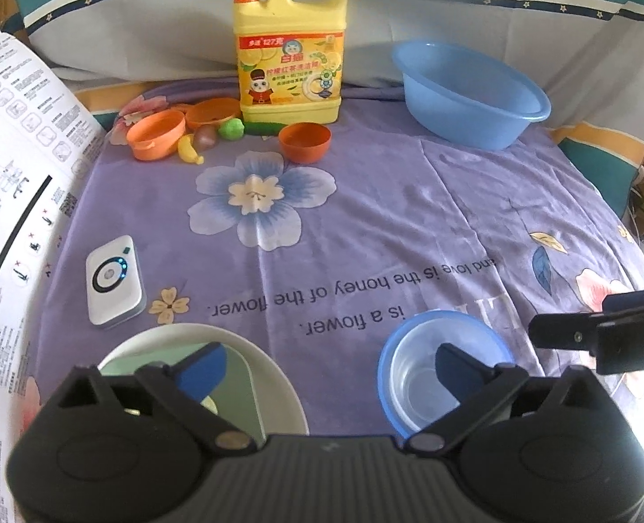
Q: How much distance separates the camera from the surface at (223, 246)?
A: 319 mm
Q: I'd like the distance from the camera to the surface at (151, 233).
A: 328 mm
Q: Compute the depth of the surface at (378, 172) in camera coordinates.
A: 400 mm
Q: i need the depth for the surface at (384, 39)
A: 494 mm
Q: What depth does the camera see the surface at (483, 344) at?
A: 215 mm
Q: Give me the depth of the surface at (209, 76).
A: 460 mm
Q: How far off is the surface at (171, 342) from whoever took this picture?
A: 236 mm
